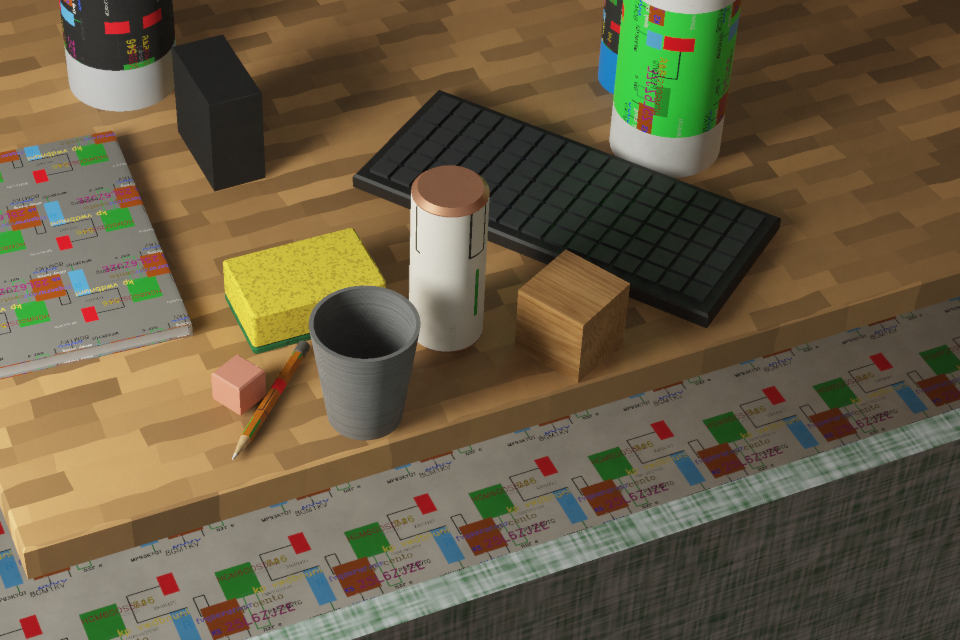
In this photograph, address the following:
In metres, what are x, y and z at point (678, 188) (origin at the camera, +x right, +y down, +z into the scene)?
(0.152, -0.100, 1.608)

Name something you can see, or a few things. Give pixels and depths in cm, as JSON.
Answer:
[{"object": "sponge", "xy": [293, 285], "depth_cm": 148.2}, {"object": "pencil", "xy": [272, 396], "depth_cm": 144.2}]

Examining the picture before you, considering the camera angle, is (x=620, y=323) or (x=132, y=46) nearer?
(x=620, y=323)

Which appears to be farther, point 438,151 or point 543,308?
point 438,151

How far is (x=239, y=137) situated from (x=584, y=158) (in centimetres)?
26.6

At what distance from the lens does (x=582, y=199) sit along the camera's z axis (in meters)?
1.598

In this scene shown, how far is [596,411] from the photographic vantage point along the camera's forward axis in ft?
9.135

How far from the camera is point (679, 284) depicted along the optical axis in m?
1.528

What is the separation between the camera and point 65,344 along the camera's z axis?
4.815ft

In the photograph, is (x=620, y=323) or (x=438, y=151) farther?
(x=438, y=151)

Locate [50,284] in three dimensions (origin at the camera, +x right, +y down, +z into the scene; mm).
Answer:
(-309, -25, 1512)

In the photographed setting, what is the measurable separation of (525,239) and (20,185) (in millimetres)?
384

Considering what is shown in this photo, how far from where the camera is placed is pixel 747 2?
182.3 centimetres

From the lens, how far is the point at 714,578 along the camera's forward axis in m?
1.134

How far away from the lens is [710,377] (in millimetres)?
2839

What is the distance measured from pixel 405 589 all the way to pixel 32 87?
0.789 metres

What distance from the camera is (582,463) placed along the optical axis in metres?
2.715

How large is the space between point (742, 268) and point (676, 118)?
0.442 ft
